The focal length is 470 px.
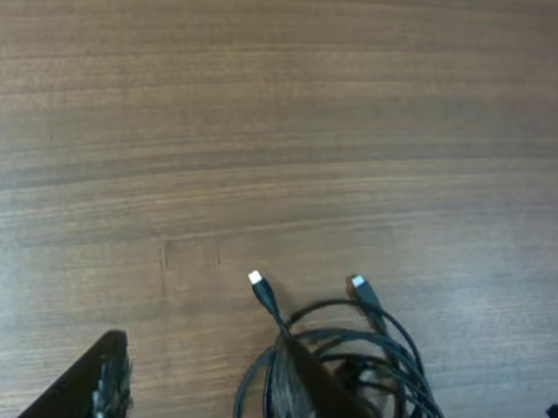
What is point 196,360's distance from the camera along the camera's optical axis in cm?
30.7

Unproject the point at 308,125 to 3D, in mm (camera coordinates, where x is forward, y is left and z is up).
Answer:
(363, -21, 63)

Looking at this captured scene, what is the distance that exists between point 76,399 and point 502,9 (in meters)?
0.484

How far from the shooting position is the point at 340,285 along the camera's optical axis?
348mm

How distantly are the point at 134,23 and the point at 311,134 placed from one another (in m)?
0.157

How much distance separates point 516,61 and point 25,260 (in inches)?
16.82

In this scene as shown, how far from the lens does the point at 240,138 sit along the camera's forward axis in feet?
1.128

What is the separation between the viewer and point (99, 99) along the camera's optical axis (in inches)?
12.45

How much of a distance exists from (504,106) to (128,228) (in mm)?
325

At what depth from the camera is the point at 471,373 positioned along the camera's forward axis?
36.7 centimetres

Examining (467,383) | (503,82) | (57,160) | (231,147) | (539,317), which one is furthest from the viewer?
(503,82)

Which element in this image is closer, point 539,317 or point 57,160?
point 57,160

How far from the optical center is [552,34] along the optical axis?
453 mm

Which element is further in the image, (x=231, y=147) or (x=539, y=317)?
(x=539, y=317)

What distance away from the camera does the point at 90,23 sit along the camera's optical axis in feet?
1.062

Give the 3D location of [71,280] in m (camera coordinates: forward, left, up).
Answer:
(0.291, 0.134, -0.047)

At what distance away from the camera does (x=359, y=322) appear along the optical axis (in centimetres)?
34.7

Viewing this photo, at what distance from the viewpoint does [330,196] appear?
35.8cm

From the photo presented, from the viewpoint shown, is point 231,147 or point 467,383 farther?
point 467,383

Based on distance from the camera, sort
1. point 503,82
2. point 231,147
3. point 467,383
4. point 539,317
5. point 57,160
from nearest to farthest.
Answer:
point 57,160, point 231,147, point 467,383, point 539,317, point 503,82

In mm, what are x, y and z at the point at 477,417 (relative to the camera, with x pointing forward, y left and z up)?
(362, -138, -148)

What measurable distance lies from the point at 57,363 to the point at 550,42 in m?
0.480

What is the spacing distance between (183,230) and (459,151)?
0.758 feet
